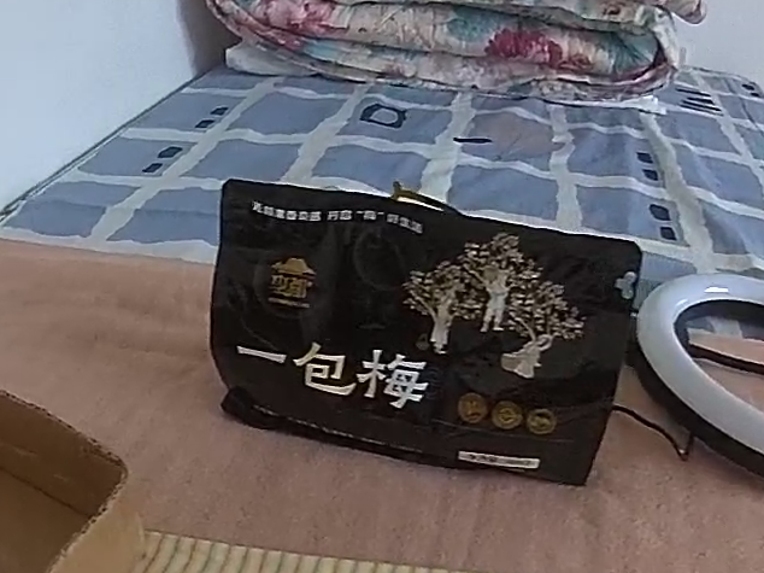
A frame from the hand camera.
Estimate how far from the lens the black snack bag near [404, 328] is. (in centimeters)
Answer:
40.5 cm
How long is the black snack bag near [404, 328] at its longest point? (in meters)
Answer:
0.232 m
